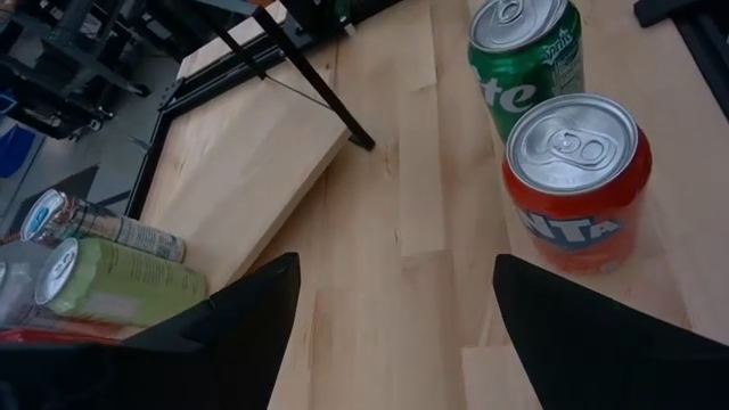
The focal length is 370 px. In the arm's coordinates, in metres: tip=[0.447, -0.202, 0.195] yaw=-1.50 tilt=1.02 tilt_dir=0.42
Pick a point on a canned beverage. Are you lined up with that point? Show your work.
Canned beverage: at (578, 163)
Spot straight below the gripper: (516, 370)
Offset right in the image ~ 0.061 m
Offset up in the image ~ 0.061 m
Image right, in the arm's axes = (cos(yaw), sin(yaw)) = (cos(-1.50), sin(-1.50)) = (0.071, -0.997)
Image up, in the arm's axes = (-sin(yaw), cos(yaw)) = (0.997, 0.071)
Move = offset right * image right + offset up * image up = 0.061 * (0.071, -0.997) + 0.061 * (0.997, 0.071) = (0.065, -0.056) m
Goal = tip + move = (0.447, -0.202) + (0.065, -0.056) = (0.512, -0.258) m
Distance to move = sqrt(0.065**2 + (-0.056)**2) = 0.086 m
Lined up (within 0.02 m)? 0.086 >= 0.02, so no
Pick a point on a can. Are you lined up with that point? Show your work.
Can: at (62, 218)
Spot straight below the gripper: (516, 370)
Offset right in the image ~ -0.332 m
Offset up in the image ~ 0.125 m
Image right, in the arm's axes = (cos(yaw), sin(yaw)) = (cos(-1.50), sin(-1.50)) = (0.071, -0.997)
Image up, in the arm's axes = (-sin(yaw), cos(yaw)) = (0.997, 0.071)
Move = offset right * image right + offset up * image up = -0.332 * (0.071, -0.997) + 0.125 * (0.997, 0.071) = (0.101, 0.340) m
Goal = tip + move = (0.447, -0.202) + (0.101, 0.340) = (0.548, 0.138) m
Distance to move = sqrt(0.101**2 + 0.340**2) = 0.355 m
Lined up (within 0.02 m)? 0.355 >= 0.02, so no
